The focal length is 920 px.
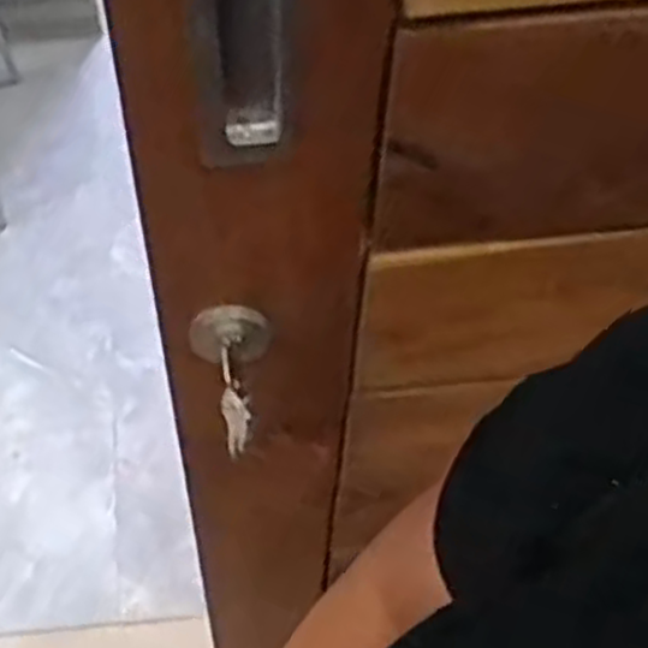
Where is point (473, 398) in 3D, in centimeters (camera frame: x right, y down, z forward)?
(9.6, 5.0, 61.0)

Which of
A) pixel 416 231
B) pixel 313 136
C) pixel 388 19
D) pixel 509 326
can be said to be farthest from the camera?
pixel 509 326

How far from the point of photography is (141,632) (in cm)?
127.7

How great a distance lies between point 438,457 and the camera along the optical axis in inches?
26.88

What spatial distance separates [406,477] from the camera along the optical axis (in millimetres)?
702

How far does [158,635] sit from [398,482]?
71.5 cm

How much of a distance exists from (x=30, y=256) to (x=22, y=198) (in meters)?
0.14

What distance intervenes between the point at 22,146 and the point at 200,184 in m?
1.55

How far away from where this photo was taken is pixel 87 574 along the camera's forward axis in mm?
1403

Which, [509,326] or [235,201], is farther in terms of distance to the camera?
[509,326]

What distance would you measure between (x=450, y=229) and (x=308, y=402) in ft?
0.55

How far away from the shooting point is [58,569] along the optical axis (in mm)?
1398

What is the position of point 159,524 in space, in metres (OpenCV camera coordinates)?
(-0.264, 0.323, 1.443)

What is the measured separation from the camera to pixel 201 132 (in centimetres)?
41.6

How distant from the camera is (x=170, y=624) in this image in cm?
127.9

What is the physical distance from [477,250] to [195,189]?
15.9cm

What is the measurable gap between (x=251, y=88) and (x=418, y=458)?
35.5 cm

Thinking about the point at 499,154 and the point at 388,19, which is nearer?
the point at 388,19

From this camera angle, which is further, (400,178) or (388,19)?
(400,178)

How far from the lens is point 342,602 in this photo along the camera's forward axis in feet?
1.50

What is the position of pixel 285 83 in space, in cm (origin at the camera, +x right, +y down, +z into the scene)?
(-1.7, -10.2, 40.7)

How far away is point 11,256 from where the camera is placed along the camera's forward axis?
1703 millimetres

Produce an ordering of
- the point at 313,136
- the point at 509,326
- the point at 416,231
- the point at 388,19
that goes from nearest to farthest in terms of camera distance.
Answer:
the point at 388,19, the point at 313,136, the point at 416,231, the point at 509,326
